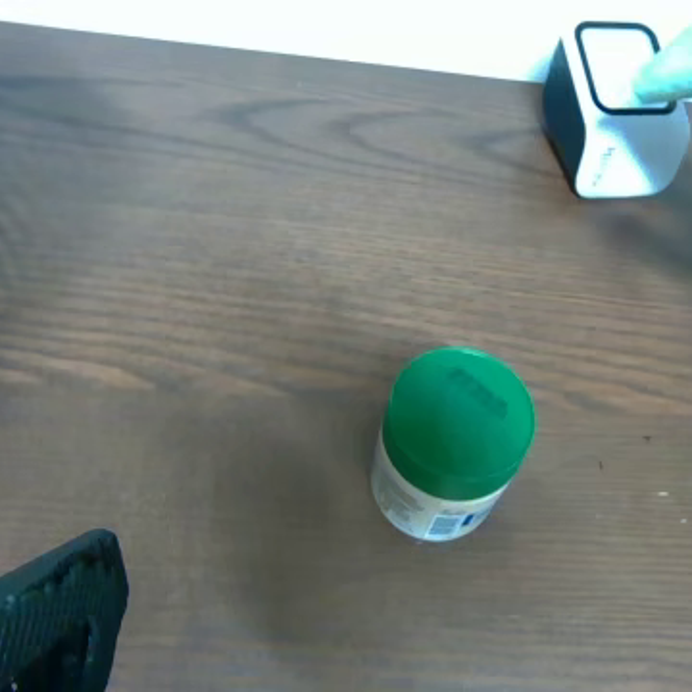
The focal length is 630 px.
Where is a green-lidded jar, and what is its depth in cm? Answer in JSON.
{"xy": [456, 435], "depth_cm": 26.6}
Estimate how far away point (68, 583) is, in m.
0.08
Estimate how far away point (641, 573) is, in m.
0.33
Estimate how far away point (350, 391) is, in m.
0.37
